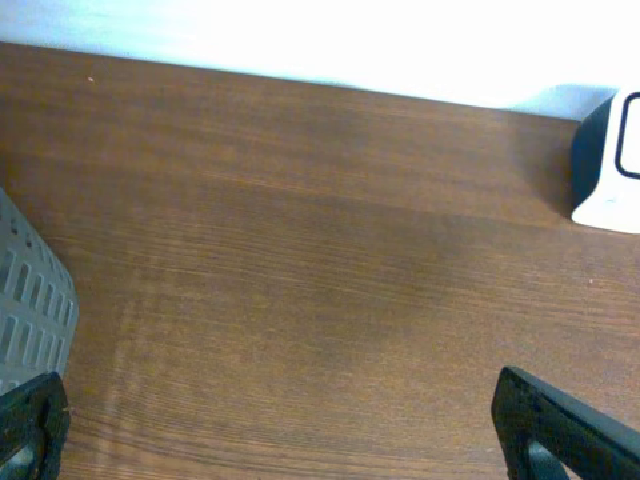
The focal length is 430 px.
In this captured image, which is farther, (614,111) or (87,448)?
(614,111)

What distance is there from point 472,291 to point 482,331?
0.131 feet

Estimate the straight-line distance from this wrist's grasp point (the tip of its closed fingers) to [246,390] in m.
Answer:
0.314

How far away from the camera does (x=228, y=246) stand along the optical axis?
435 mm

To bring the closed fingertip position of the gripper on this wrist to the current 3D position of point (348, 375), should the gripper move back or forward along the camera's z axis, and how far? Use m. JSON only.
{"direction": "forward", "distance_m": 0.307}

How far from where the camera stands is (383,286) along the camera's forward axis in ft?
1.437

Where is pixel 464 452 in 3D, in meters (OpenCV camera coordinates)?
(0.126, 0.187, 0.389)

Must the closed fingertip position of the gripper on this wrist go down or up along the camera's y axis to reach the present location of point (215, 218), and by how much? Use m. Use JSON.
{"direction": "up", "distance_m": 0.057}

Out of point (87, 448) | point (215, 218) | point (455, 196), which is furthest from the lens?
point (455, 196)

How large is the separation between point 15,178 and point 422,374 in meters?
0.463

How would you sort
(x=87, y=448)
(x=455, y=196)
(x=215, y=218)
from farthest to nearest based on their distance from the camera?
(x=455, y=196) > (x=215, y=218) > (x=87, y=448)

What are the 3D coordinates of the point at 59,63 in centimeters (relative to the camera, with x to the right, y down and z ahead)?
(-31.5, -21.4, 49.5)

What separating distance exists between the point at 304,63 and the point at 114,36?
227 millimetres

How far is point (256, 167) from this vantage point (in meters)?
0.471

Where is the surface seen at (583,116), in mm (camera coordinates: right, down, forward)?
(310, -146, 537)

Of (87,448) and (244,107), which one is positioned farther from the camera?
(244,107)

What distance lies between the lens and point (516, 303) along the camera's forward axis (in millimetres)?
447

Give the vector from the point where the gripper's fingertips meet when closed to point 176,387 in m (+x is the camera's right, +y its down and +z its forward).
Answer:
(-0.121, 0.099, 0.285)

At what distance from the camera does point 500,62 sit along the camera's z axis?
475 millimetres

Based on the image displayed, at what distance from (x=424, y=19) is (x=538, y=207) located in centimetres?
23.3

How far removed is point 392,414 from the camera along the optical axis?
39.4cm

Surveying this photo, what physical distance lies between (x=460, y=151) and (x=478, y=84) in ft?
0.258

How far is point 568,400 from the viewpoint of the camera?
8.1 cm

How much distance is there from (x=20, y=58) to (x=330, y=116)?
38.2cm

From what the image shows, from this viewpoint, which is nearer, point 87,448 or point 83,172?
point 87,448

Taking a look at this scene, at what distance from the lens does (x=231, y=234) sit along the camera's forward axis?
440mm

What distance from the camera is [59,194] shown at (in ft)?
1.424
